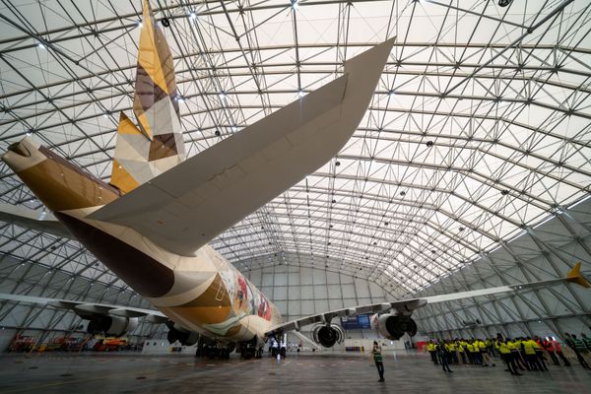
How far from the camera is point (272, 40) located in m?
15.1

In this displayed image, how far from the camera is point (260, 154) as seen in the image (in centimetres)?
370

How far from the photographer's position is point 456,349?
16.2 metres

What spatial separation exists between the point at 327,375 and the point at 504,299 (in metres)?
28.2

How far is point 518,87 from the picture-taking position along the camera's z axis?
1565cm

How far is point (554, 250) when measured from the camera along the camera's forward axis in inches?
816

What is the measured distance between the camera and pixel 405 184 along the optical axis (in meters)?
24.6

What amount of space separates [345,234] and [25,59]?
3331cm

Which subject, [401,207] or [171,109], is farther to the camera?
[401,207]

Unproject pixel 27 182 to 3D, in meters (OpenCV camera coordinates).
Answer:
(-4.27, -0.23, 4.09)

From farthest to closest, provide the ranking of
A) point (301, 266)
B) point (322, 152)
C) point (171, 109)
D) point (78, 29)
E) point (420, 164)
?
1. point (301, 266)
2. point (420, 164)
3. point (78, 29)
4. point (171, 109)
5. point (322, 152)

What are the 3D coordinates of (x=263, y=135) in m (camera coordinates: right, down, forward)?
(-0.44, -0.84, 3.50)

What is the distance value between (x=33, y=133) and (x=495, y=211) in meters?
36.7

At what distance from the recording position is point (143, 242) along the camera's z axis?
17.2 feet

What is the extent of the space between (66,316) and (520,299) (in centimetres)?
5158

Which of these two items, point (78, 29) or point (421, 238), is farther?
point (421, 238)

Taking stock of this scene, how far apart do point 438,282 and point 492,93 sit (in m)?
27.3

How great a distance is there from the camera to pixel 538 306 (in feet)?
77.2

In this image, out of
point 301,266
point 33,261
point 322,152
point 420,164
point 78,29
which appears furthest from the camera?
point 301,266

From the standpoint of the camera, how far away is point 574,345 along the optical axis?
1334cm

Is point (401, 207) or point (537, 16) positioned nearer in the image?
point (537, 16)

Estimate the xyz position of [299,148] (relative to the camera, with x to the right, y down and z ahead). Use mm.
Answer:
(64, -706, 3723)

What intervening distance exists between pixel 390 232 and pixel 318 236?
995cm
